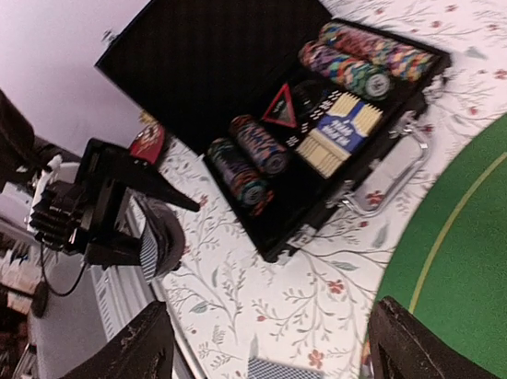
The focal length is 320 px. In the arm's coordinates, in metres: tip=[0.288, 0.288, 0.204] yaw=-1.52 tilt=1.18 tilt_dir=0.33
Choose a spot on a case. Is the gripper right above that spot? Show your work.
Case: at (205, 57)
Spot straight below the gripper: (399, 331)
Offset right in the picture ≈ -0.149 m
Offset up in the picture ≈ 0.355 m
Picture right, in the arm's axes = (cos(yaw), sin(yaw)) = (cos(-1.52), sin(-1.52)) = (0.051, -0.999)
Picture up, in the arm's axes = (-sin(yaw), cos(yaw)) = (0.999, 0.051)
Move = offset right × picture right + offset up × picture up = -0.149 × (0.051, -0.999) + 0.355 × (0.999, 0.051) = (0.347, 0.167) m
Target = tip + move = (0.288, 0.288) + (0.347, 0.167) = (0.635, 0.455) m
Distance to move = √(0.347² + 0.167²) = 0.385 m
Lined up (within 0.02 m)? 0.385 ≥ 0.02, so no
